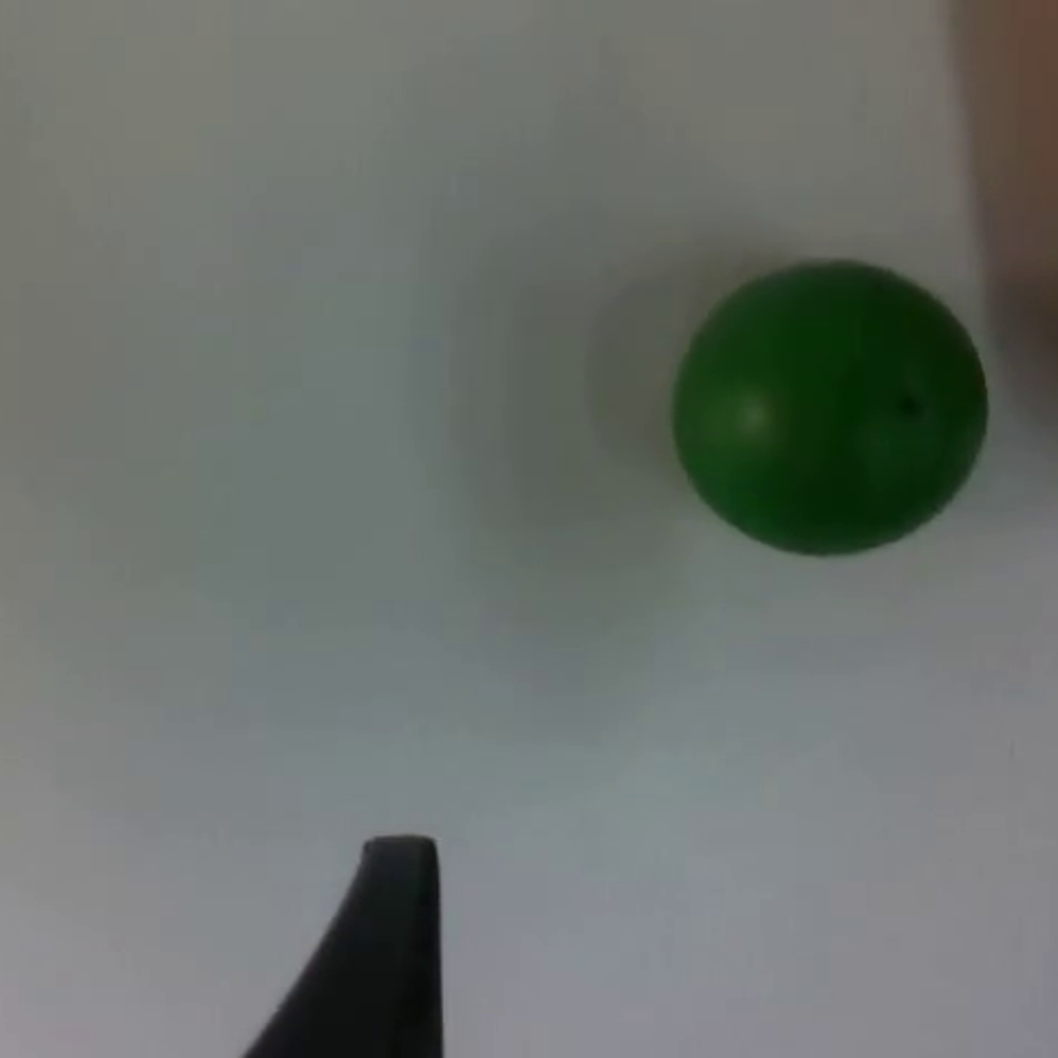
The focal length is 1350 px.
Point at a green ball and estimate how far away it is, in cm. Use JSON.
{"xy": [832, 384], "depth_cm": 18.4}
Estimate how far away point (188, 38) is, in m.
0.21
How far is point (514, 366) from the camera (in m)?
0.22
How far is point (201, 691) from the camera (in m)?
0.21
